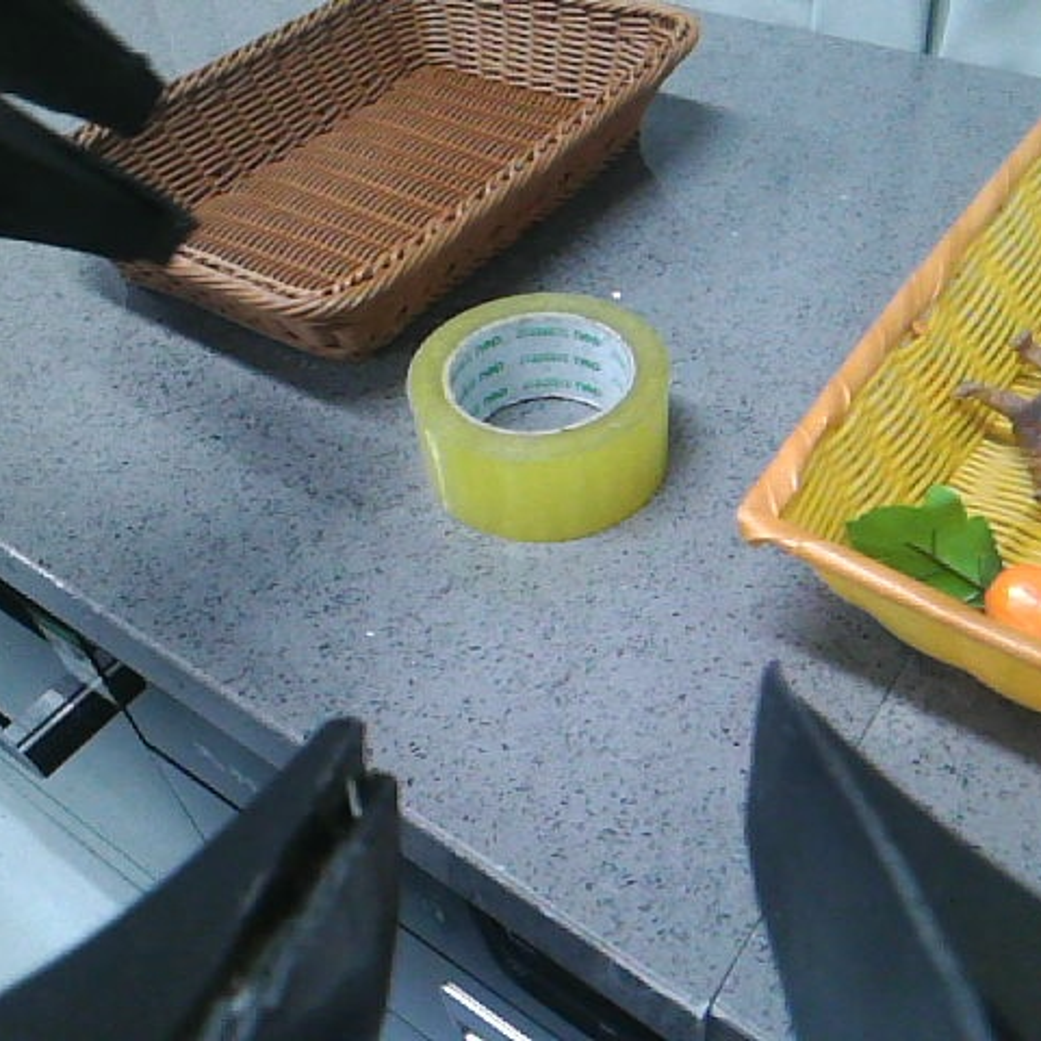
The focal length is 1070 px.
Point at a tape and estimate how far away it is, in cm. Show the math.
Location: (530, 486)
Edge pixels: (415, 417), (666, 417)
Size in pixels = 666 − 415 = 251 px
Real size ≈ 10.3 cm
Distance = focal length × real size / size in pixels = 1070 × 10.3 / 251 = 43.9 cm
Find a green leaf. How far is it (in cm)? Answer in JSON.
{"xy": [933, 541], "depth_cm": 36.1}
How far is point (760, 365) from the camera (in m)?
0.518
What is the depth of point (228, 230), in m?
0.614
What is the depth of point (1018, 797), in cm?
35.2
